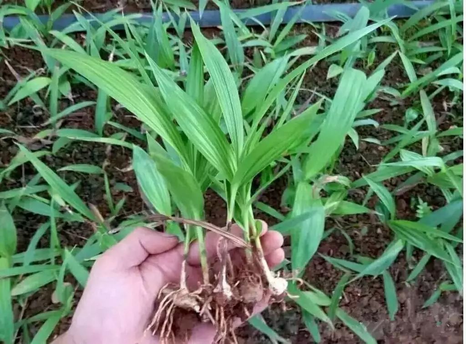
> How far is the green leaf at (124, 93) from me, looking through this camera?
0.508 metres
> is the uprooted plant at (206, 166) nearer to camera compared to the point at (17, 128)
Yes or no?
Yes
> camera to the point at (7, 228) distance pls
0.654 metres
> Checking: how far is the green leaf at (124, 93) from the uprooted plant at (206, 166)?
0.099 metres
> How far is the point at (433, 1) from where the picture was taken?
0.766 metres
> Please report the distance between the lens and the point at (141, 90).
0.514 metres
